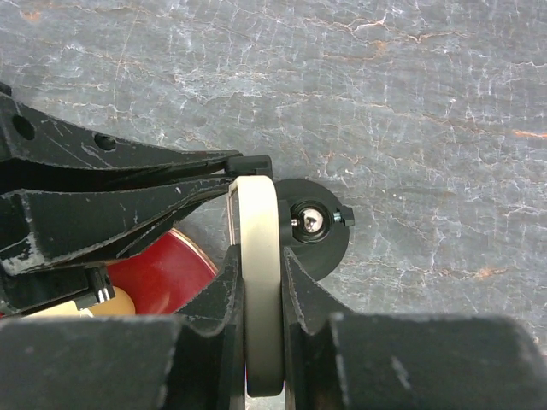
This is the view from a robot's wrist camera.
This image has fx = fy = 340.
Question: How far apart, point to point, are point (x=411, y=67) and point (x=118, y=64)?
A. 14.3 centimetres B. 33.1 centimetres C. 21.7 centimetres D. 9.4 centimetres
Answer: B

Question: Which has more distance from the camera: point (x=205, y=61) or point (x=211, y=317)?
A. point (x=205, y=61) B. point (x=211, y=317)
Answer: A

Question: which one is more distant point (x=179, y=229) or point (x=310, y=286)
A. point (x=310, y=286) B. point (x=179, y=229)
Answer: B

